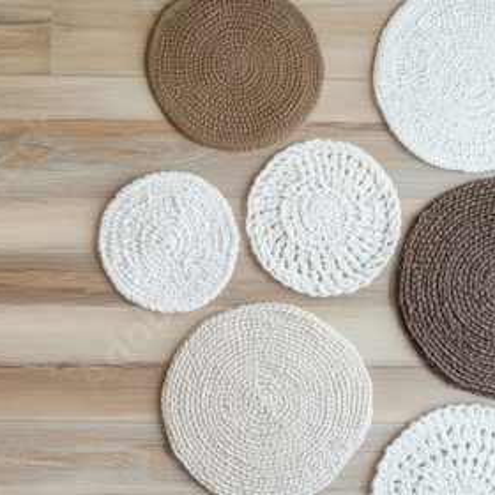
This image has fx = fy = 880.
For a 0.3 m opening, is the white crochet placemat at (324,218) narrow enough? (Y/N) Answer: Y
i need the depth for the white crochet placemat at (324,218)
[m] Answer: The white crochet placemat at (324,218) has a depth from the camera of 1.31 m.
